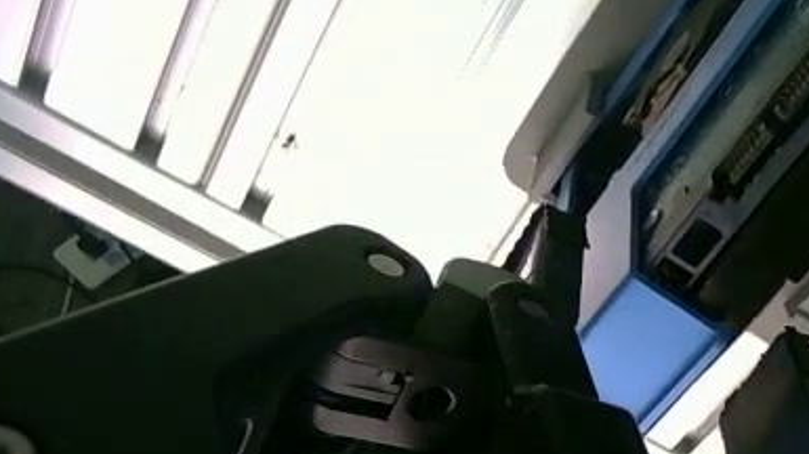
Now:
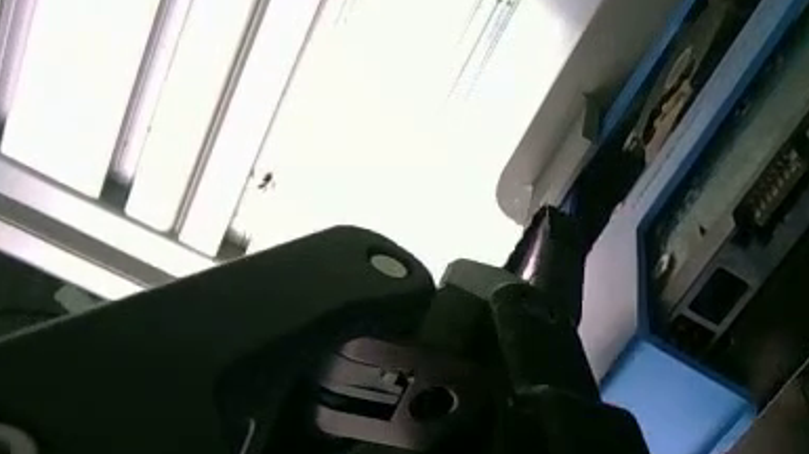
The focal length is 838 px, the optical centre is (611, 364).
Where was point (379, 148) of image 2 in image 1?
[396, 114]
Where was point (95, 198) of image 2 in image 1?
[130, 150]
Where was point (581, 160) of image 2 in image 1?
[583, 133]
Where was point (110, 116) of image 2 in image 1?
[148, 75]
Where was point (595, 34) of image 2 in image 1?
[601, 19]
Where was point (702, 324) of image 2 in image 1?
[683, 267]
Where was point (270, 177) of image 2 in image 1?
[293, 138]
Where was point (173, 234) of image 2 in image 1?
[200, 187]
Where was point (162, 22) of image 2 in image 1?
out of view
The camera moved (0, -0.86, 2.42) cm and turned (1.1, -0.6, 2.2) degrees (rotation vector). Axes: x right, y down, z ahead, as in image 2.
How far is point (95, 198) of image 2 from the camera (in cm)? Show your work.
In image 1: (130, 150)
Lens distortion: small
Without the rotation = (130, 150) rotated by (-1.1, 0.6, -2.2) degrees = (136, 186)
Disparity in x = 136 - 95 = 41 px
Pixels from centre = 136 - 611 = -475 px
Depth = (focal length × move right - pixels from centre × move ahead) / disparity = (838 × 0 - (-475) × 2.42) / 41 = (0 - (-1149.5)) / 41 = 1149.5 / 41 = 28.0 cm
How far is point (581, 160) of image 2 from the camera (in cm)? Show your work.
In image 1: (583, 133)
Lens distortion: small
Without the rotation = (583, 133) rotated by (-1.1, 0.6, -2.2) degrees = (583, 151)
Disparity in y = 151 - 160 = -9 px, too small to triangulate
Depth by eye ≈ 23.2 cm
